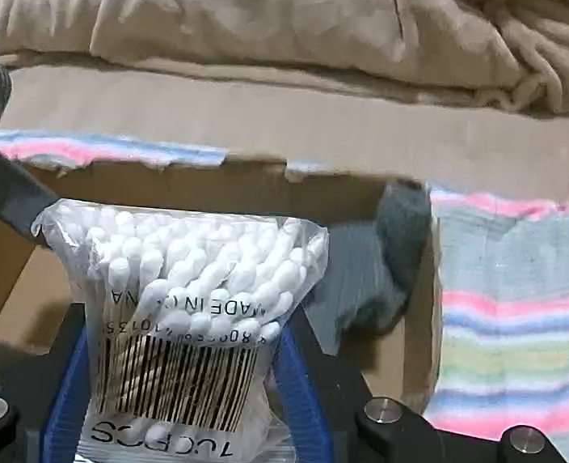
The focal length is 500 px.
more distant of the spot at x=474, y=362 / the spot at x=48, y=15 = spot at x=48, y=15
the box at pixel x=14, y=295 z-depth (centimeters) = 29.1
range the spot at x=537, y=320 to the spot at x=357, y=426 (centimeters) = 23.9
